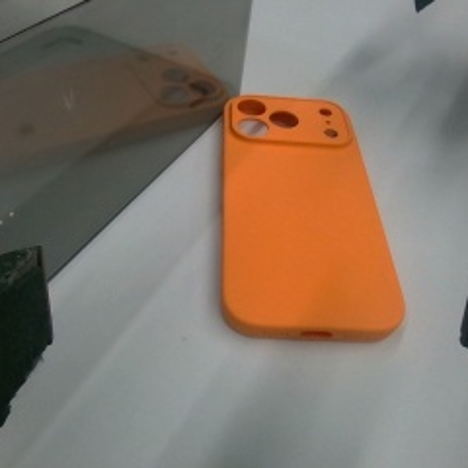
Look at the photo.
Could you tell me the width of the orange phone case located at column 311, row 283 in inches? Just the number.

2.9

What's the depth of the orange phone case located at column 311, row 283 in this frame in inches? Just the number.

6.9

